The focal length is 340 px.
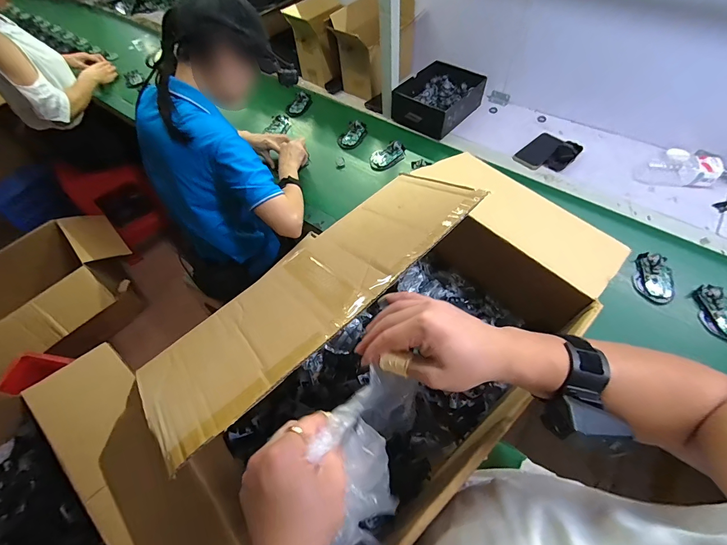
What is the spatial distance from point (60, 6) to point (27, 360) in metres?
1.810

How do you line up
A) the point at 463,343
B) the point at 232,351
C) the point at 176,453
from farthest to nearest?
the point at 232,351, the point at 176,453, the point at 463,343

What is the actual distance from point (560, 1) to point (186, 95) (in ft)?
3.022

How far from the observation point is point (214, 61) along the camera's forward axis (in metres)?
0.719

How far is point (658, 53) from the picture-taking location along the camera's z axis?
34.11 inches

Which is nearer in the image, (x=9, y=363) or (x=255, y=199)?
(x=255, y=199)

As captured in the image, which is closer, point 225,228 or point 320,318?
point 320,318

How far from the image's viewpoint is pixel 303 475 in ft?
0.916

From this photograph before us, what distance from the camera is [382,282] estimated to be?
1.358 ft

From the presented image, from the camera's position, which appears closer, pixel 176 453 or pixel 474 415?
pixel 176 453

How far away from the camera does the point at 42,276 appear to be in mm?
1490

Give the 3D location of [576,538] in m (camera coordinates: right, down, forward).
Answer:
(0.161, 0.201, 0.258)

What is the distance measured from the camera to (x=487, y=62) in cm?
103.7

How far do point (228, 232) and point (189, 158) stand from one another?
0.195 meters

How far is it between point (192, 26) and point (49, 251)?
4.554ft

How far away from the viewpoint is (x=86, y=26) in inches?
64.33

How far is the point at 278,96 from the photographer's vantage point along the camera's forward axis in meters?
1.188

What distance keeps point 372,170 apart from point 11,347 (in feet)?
4.529

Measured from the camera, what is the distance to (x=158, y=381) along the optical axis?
0.408 m

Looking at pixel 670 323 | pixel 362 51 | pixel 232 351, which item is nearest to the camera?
pixel 232 351

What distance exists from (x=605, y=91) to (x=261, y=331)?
1188mm

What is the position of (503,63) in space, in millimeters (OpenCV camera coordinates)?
(418, -623, 1018)

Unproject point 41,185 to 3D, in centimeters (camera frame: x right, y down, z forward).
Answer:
(-148.1, -39.8, 156.8)
